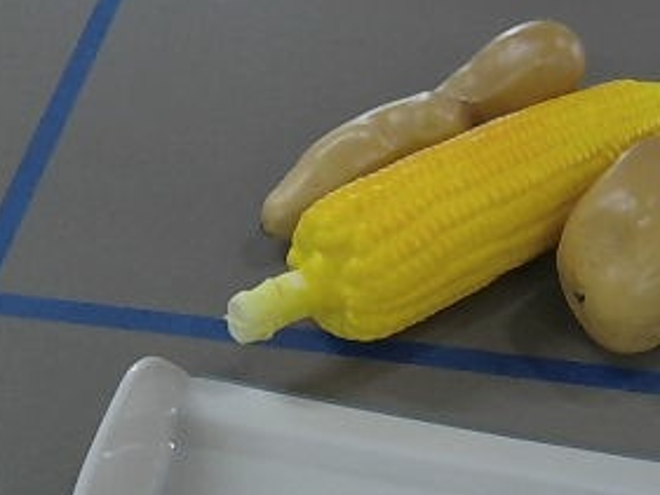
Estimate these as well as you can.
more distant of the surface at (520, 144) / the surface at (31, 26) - the surface at (31, 26)
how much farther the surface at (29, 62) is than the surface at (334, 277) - 5.3 in
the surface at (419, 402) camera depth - 13.5 in
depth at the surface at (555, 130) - 14.5 in
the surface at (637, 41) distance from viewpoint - 19.2 in
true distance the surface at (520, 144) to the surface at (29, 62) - 8.7 in
